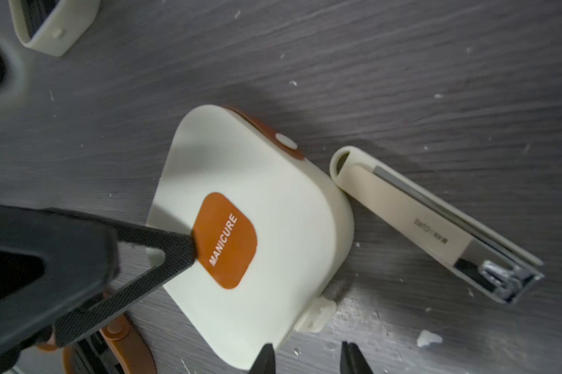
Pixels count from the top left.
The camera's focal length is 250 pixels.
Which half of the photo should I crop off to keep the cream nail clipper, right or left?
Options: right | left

left

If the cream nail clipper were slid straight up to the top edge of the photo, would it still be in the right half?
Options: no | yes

yes

